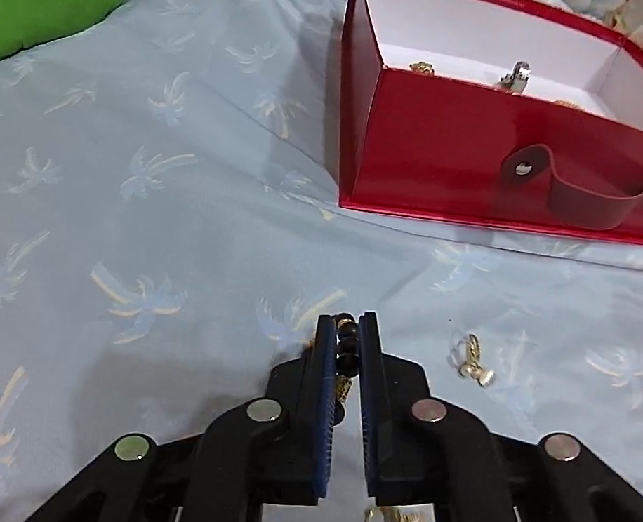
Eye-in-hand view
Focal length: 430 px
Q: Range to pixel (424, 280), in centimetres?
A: 22.3 centimetres
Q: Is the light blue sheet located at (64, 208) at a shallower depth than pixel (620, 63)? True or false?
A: true
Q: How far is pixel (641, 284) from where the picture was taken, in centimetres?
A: 24.0 centimetres
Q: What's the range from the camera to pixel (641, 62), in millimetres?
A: 337 millimetres
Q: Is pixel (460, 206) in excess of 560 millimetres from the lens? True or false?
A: false
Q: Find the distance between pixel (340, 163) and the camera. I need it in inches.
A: 10.8 inches
